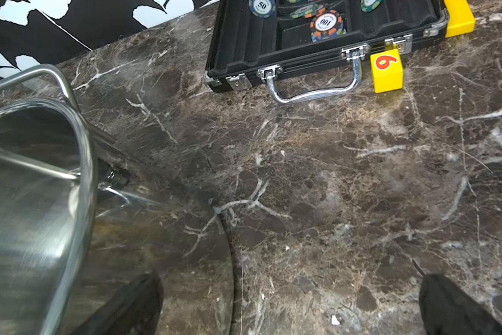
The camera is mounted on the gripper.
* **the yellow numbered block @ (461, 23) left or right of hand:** right
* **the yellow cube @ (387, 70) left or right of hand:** right
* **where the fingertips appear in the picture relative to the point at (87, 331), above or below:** above
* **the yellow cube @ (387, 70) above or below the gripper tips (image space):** above
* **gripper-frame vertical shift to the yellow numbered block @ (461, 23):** up 5.9 cm
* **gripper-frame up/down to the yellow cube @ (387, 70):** up 2.2 cm
